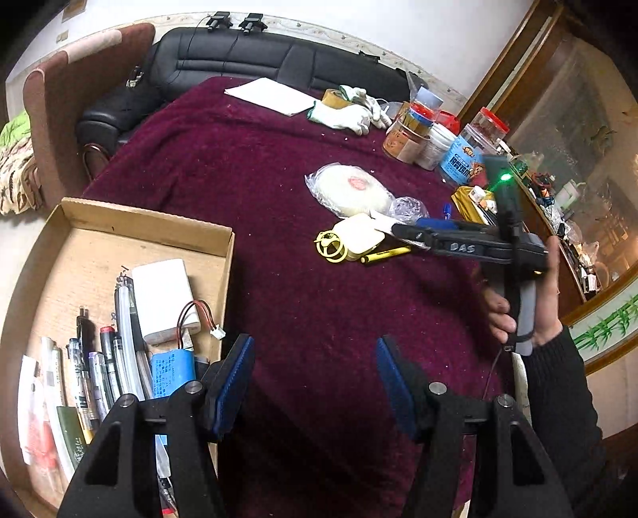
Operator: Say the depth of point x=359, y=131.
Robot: It's 45.7 cm away.
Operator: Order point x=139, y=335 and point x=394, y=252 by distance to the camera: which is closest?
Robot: Going with point x=139, y=335.
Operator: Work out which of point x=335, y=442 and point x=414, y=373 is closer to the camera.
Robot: Pretty sure it's point x=414, y=373.
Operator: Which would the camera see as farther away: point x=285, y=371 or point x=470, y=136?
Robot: Probably point x=470, y=136.
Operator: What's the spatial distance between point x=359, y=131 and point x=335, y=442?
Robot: Somewhere around 53.8 cm.
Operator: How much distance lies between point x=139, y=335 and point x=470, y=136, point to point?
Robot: Around 66.5 cm.
